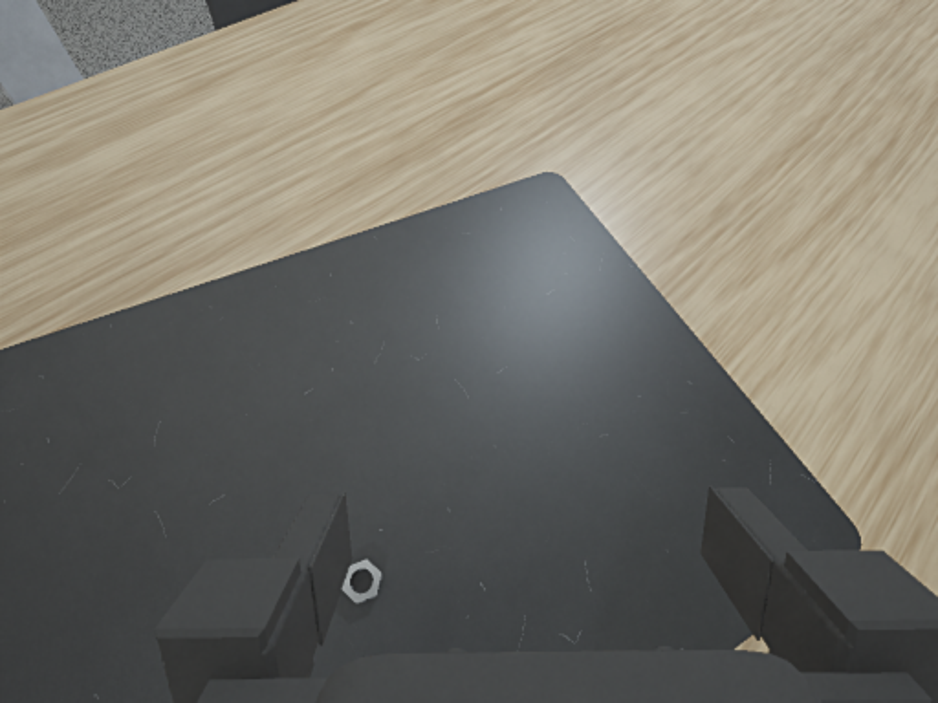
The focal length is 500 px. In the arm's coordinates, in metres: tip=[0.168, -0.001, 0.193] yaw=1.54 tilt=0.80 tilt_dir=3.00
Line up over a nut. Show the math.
Nut: pixel (374, 586)
Where the gripper would land if it went straight down: (480, 569)
Gap right in the image ≈ -0.050 m
Gap up in the image ≈ -0.009 m
Image right, in the arm's axes = (cos(yaw), sin(yaw)) = (cos(1.54), sin(1.54)) = (0.031, 1.000)
Image up, in the arm's axes = (-sin(yaw), cos(yaw)) = (-1.000, 0.031)
Move = gap right × image right + gap up × image up = -0.050 × (0.031, 1.000) + (-0.009) × (-1.000, 0.031) = (0.007, -0.050) m
New position = tip + move = (0.168, -0.001) + (0.007, -0.050) = (0.175, -0.051) m
Distance to move = √(0.007² + (-0.050)²) = 0.050 m
Lined up before moving (within 0.02 m)? 0.050 ≥ 0.02, so no
